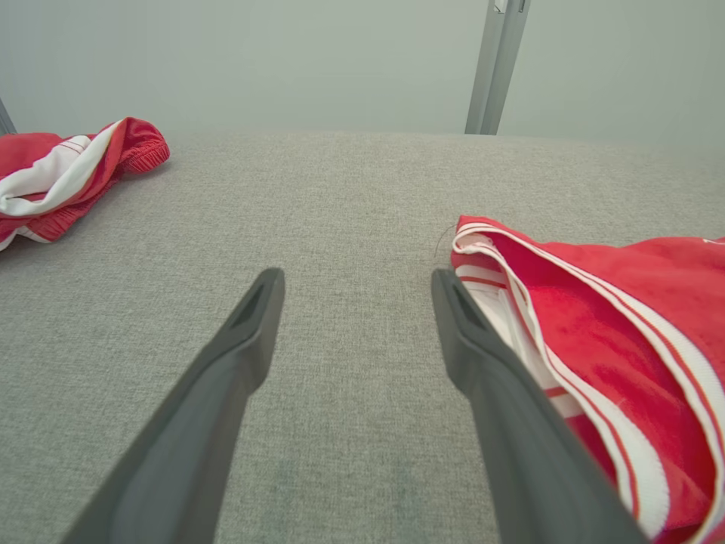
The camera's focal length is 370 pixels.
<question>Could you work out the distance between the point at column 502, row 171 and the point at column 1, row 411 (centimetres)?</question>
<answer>About 36.0 cm.</answer>
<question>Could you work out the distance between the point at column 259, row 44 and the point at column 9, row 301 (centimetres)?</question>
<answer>About 56.8 cm.</answer>
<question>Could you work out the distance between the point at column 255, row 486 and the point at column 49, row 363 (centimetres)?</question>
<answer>About 12.0 cm.</answer>
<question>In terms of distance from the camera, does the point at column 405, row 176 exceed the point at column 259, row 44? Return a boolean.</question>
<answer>False</answer>
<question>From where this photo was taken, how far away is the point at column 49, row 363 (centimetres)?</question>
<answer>About 17.0 cm.</answer>
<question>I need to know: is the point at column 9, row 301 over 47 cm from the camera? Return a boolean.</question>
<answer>False</answer>
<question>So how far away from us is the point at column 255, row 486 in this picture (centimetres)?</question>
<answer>About 14.1 cm.</answer>
